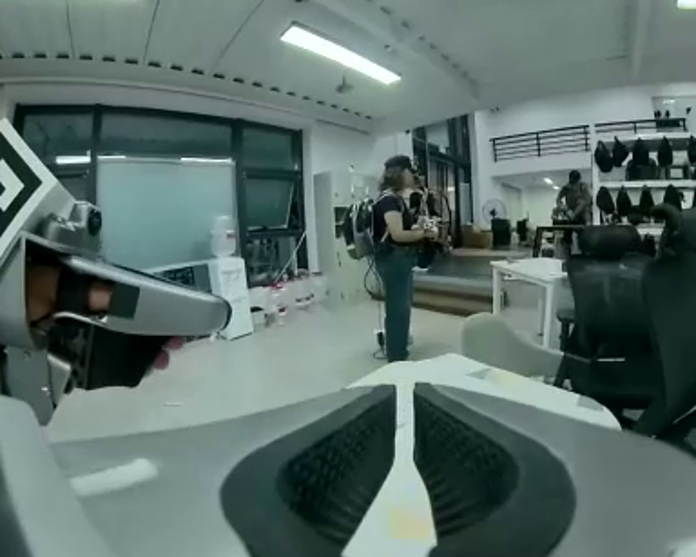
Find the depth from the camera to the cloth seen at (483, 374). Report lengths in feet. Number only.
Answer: 2.2
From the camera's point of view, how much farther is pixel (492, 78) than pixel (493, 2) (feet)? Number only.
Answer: 3.9
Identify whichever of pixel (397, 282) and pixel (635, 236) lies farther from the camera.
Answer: pixel (397, 282)
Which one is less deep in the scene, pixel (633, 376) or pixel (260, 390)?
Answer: pixel (633, 376)
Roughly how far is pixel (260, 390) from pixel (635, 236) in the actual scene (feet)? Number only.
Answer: 8.8
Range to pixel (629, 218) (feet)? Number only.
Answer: 5.1
